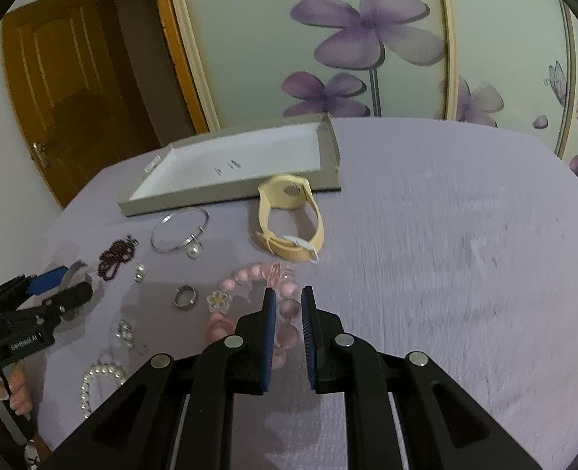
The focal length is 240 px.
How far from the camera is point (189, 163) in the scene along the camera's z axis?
0.368 meters

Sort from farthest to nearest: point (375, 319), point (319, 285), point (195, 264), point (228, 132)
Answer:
point (228, 132) → point (195, 264) → point (319, 285) → point (375, 319)

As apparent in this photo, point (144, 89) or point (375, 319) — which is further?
point (144, 89)

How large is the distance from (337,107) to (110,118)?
148.0 centimetres

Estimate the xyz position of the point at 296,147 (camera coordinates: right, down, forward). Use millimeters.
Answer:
(11, -127, 335)

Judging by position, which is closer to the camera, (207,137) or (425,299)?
(425,299)

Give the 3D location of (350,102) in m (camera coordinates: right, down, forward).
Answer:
(0.197, -0.425, 0.671)

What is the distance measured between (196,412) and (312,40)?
796 mm

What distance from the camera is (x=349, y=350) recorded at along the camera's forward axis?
70mm

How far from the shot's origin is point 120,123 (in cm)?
124.5

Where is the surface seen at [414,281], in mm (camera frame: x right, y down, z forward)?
(91, 34, 156)

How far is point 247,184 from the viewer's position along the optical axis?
0.798ft

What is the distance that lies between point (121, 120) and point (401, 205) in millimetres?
1836

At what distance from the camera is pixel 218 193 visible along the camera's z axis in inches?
9.97

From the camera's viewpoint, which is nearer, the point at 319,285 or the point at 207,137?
the point at 319,285

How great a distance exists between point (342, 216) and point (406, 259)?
0.236 feet

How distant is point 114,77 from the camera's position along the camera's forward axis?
3.556 ft

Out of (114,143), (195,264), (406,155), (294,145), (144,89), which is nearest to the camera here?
(195,264)

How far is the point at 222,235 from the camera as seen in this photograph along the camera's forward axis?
226 mm

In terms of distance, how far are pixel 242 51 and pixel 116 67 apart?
4.500ft

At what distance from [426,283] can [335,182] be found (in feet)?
0.435

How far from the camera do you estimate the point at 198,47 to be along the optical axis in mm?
559

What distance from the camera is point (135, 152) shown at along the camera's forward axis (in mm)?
1446
